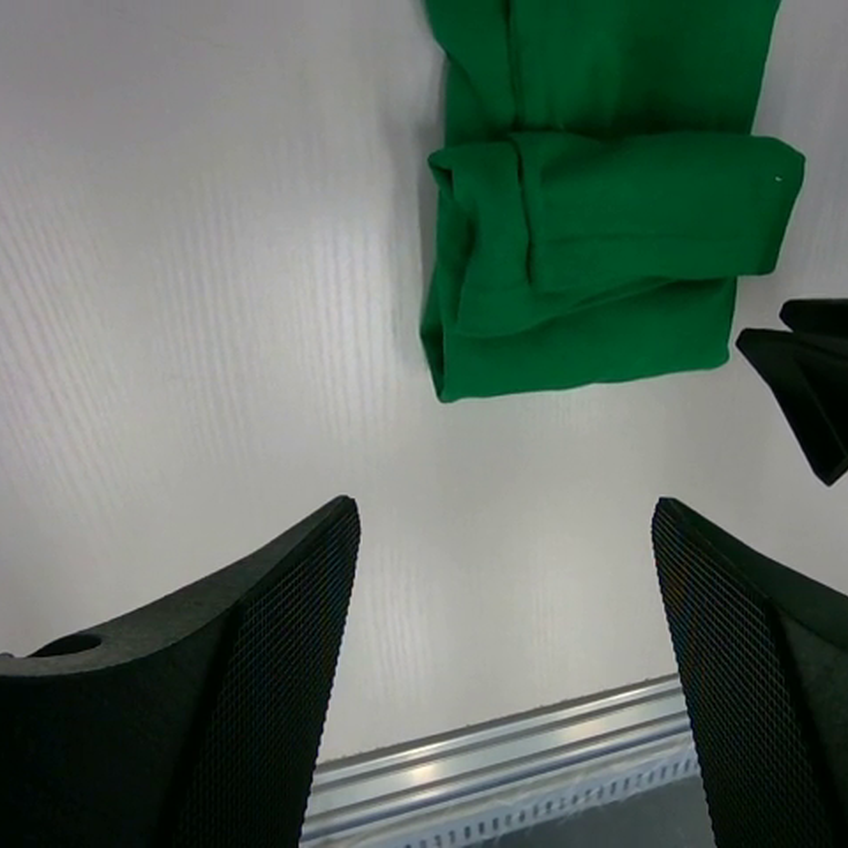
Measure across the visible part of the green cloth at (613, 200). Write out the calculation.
True size ≈ 14.7 cm
Opposite edges: (440, 200), (794, 200)
Size in the image = 794 - 440 = 354 px
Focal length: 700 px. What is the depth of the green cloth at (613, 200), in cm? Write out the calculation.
Distance from the camera = focal length · true size / size in the image = 700 · 14.7 / 354 = 29.1 cm
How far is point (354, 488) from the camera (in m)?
0.351
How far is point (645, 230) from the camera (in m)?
0.286
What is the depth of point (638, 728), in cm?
52.8
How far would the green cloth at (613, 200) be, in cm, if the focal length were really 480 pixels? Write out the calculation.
Distance from the camera = focal length · true size / size in the image = 480 · 14.7 / 354 = 19.9 cm
